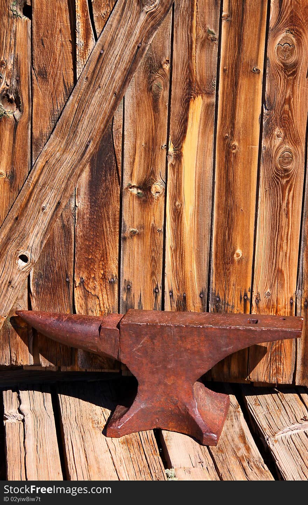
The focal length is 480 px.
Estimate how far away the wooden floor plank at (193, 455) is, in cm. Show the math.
Edge pixels: (161, 431), (219, 480)
Real span ≈ 34.7 cm
Apparent span = √((219 - 161)² + (480 - 431)²) = 76 px
Distance = focal length × real span / apparent span = 480 × 34.7 / 76 = 219.2 cm
